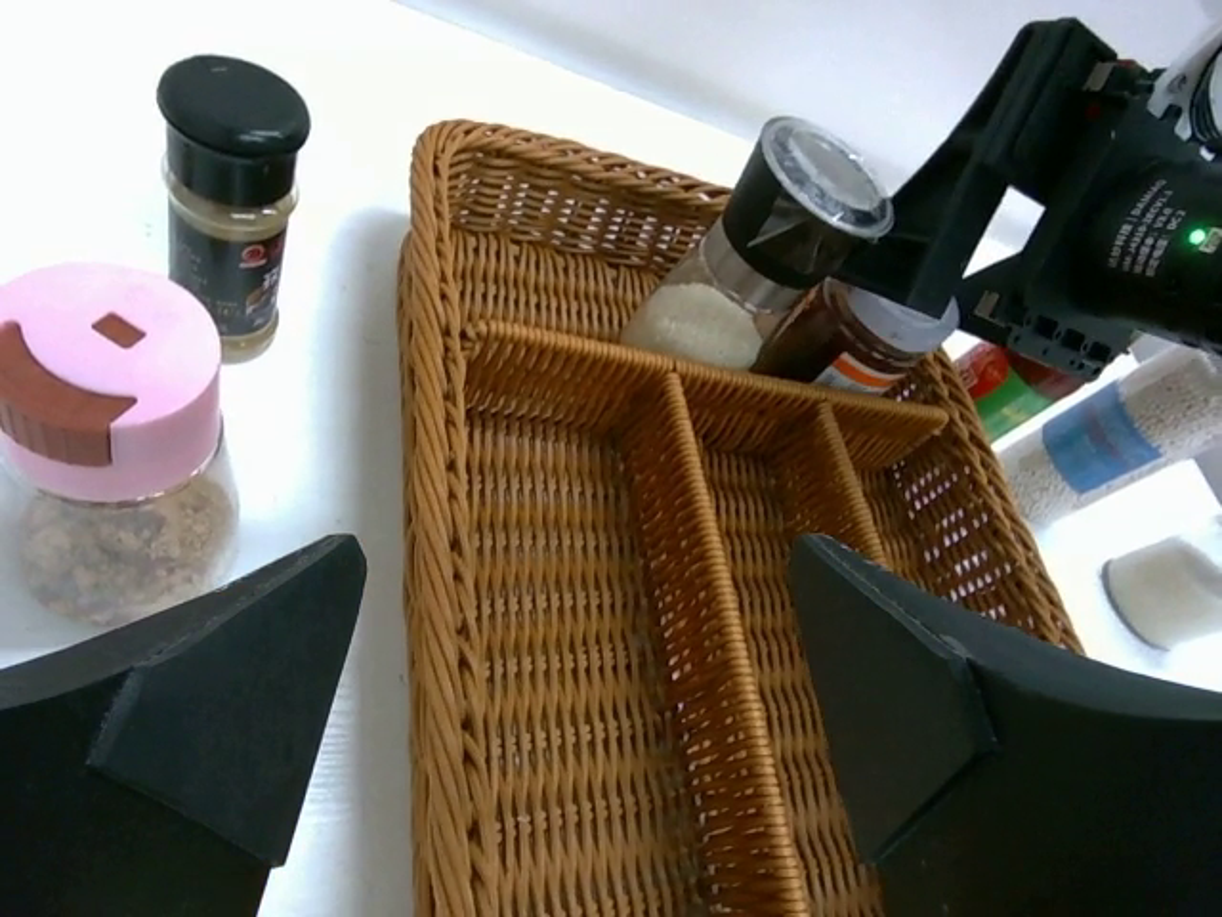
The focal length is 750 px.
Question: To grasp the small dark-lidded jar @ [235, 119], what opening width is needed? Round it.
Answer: About 4 centimeters.

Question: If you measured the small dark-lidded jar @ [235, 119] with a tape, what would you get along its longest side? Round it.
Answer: About 11 centimeters.

